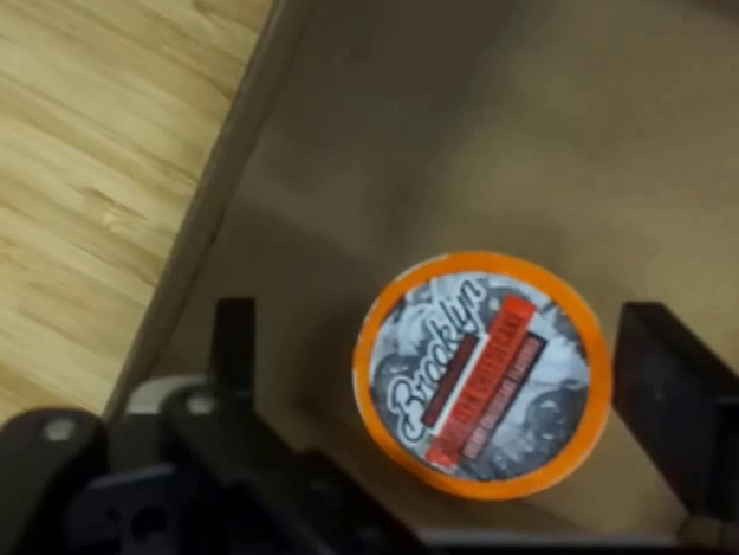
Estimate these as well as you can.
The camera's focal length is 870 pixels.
Q: Is it the case that the surface at (467, 315) lies farther from the camera than the surface at (571, 218)? Write 1 for yes and 0 for no.
A: 0
Q: Is it the case that the surface at (350, 520) lies farther from the camera than the surface at (51, 76)? Write 1 for yes and 0 for no.
A: 0
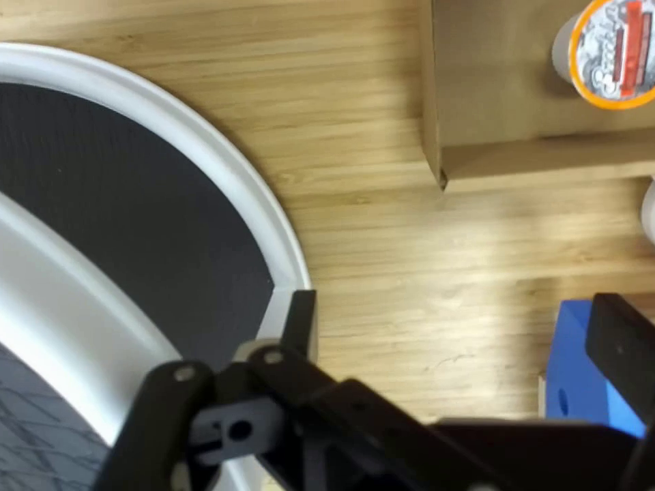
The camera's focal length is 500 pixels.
Q: Is it the case that the surface at (447, 230) lies farther from the camera than the surface at (514, 455)? Write 1 for yes and 0 for no.
A: 1
